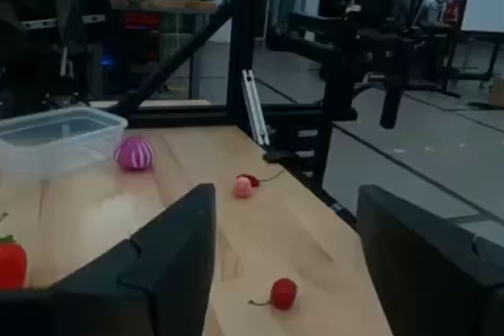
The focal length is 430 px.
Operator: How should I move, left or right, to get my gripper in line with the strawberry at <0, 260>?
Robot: left
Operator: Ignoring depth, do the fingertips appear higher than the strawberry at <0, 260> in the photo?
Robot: yes
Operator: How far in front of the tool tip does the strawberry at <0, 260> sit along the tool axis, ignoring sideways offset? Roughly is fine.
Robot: 19 centimeters
